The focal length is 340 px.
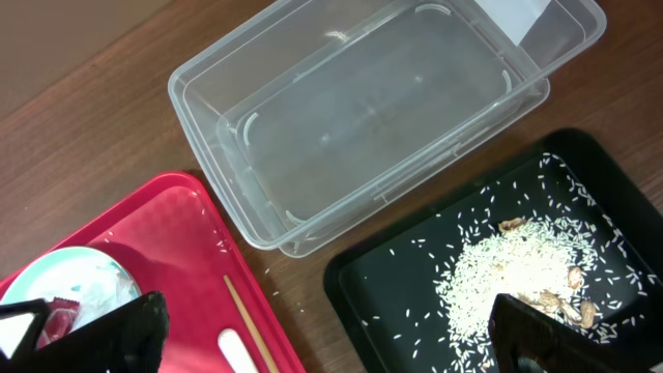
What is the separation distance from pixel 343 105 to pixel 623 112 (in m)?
0.276

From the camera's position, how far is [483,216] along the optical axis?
324mm

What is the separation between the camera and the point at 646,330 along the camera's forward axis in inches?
11.12

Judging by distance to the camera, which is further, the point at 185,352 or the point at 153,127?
the point at 153,127

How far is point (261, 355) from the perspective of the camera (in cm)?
32.6

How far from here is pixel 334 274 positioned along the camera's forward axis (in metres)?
0.332

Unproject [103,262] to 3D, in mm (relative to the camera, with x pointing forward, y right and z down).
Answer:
(354, -239, 82)

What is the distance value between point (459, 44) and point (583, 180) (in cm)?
18.6

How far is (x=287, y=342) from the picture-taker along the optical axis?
32.1 cm

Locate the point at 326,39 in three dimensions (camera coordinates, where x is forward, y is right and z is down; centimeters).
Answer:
(37.0, -0.2, -16.1)

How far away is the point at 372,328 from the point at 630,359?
0.703ft

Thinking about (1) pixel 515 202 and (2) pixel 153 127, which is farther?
(2) pixel 153 127

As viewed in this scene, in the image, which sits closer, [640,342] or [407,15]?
[640,342]

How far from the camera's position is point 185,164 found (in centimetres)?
39.1

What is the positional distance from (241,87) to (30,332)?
0.278 meters

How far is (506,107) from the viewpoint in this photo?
26.0cm

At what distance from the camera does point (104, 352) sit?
6.9 centimetres

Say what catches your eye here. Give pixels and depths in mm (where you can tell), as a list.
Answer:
- black tray (415, 300): 317 mm
- clear tub (362, 123)
